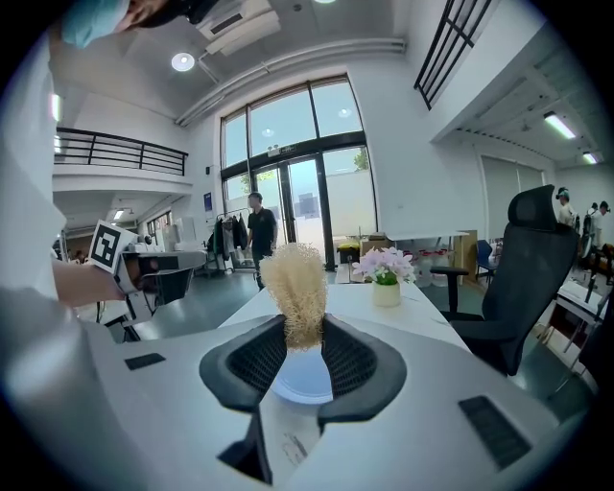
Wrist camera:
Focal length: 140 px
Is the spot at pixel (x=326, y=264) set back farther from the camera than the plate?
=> Yes.
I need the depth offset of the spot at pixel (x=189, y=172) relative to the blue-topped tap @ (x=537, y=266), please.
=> Not visible.
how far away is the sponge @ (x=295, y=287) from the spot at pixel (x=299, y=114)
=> Approximately 3.78 m.
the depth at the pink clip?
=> Not in frame.
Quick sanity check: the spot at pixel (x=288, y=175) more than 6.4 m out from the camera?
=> No.
